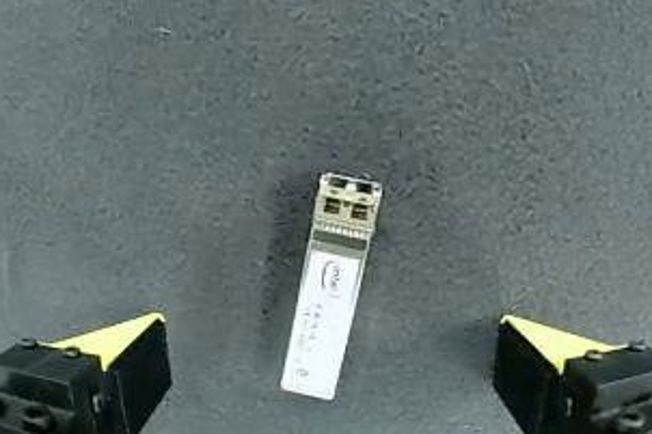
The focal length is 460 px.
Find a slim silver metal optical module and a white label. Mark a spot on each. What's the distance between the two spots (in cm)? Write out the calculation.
Slim silver metal optical module: at (348, 201), depth ≈ 9.9 cm
White label: at (324, 307), depth ≈ 10.0 cm
Difference across the image ≈ 2.5 cm
Depth difference = 10.0 - 9.9 = 0.1 cm
Total distance = √(difference across the image² + depth difference²) = √(2.5² + 0.1²) = 2.5 cm
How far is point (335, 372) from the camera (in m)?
0.100
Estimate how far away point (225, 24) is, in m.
0.109
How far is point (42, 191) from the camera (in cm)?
11.4
